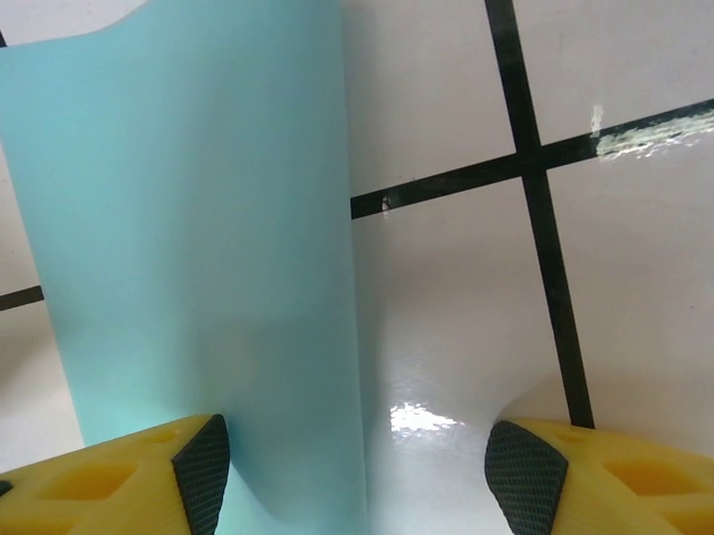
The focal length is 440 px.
Q1. In order to align with the light cyan sheet at <174, 142>, should the arm translate left or right?
A. left B. right
A1. A

Q2. In the wrist cam view, is the light cyan sheet at <174, 142> up or down from where the gripper points, and by how much?
A. 6 cm up B. 6 cm down
A2. A

Q3. How deep is the light cyan sheet at <174, 142> relative to the fingertips, in the gripper's pointing direction? No need to be exact.
A3. 2 cm

